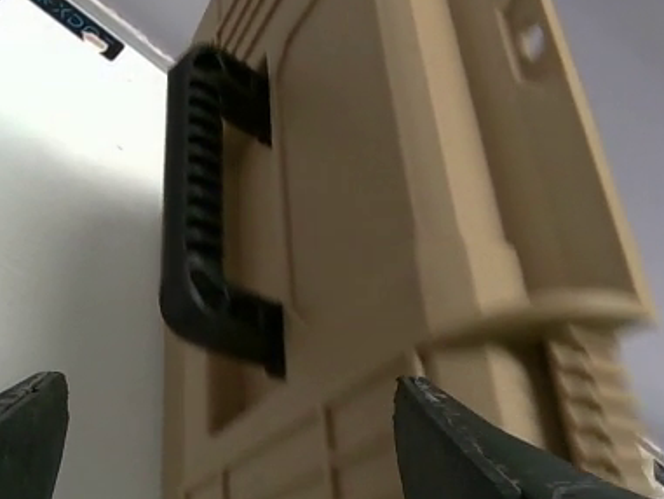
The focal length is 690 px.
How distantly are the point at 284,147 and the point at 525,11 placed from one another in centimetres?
11.2

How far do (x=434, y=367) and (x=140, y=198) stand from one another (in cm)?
49.0

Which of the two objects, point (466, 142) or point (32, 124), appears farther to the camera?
point (32, 124)

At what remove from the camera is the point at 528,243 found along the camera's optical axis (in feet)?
0.692

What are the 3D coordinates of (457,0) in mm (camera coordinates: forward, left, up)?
(268, -45, 91)

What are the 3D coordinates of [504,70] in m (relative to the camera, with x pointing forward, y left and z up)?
(0.240, -0.056, 0.058)

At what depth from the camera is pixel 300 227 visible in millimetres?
280

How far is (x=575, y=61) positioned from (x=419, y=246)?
1.731 feet

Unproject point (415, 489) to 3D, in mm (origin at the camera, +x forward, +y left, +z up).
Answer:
(129, -16, -45)

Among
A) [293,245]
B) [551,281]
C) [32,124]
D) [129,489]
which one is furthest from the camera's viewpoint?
[32,124]

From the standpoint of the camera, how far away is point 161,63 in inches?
29.53

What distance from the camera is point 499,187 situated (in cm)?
22.4

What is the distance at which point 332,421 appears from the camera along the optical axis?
232 millimetres

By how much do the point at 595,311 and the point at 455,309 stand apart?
3.5cm

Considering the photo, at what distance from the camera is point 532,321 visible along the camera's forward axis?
19.0 cm

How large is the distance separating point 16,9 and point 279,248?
1.684 feet

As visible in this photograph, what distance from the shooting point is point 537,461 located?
96mm

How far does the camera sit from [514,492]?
84mm

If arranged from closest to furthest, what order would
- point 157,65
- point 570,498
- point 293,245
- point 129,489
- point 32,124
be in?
point 570,498
point 293,245
point 129,489
point 32,124
point 157,65

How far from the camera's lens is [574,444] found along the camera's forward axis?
179 millimetres

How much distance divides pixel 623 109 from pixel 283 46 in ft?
1.537

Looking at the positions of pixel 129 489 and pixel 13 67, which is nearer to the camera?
pixel 129 489

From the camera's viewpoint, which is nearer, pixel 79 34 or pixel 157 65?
pixel 79 34
